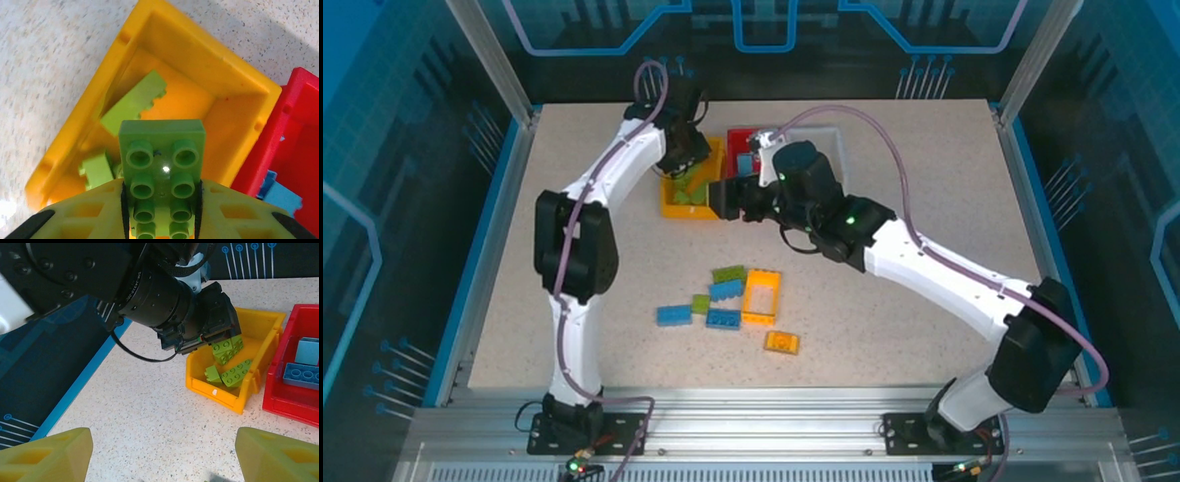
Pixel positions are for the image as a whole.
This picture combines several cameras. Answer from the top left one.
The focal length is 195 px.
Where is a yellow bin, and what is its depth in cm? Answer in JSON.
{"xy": [199, 55], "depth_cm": 14.1}
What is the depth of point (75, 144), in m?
0.131
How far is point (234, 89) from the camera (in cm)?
16.4
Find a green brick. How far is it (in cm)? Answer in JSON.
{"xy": [162, 150], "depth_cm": 7.2}
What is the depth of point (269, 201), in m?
0.204
